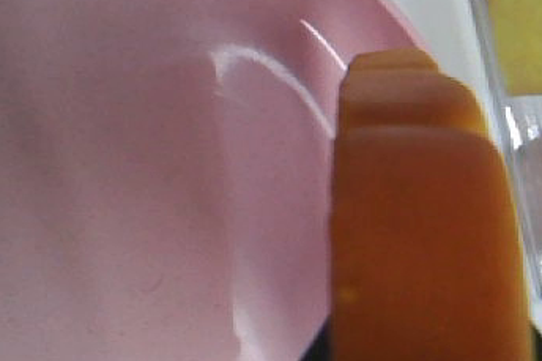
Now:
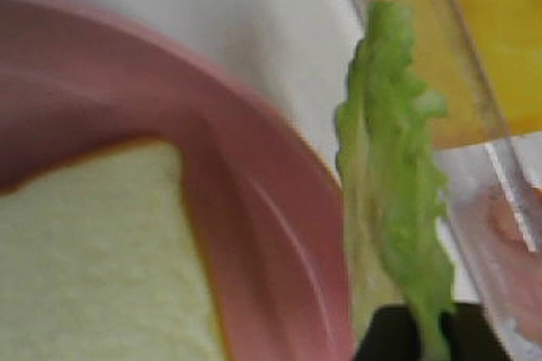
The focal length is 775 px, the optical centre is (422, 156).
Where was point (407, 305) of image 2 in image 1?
moved
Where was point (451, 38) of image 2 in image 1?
out of view
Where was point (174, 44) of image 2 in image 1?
out of view
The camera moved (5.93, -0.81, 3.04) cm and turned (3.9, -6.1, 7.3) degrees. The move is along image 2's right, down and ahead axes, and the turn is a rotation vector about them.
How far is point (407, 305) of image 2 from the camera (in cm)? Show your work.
Same point in image 1: it moved, so can't triangulate
Depth ~ 11.1 cm
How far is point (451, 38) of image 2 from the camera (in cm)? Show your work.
Same point in image 1: out of view, so can't triangulate
Depth ~ 22.8 cm
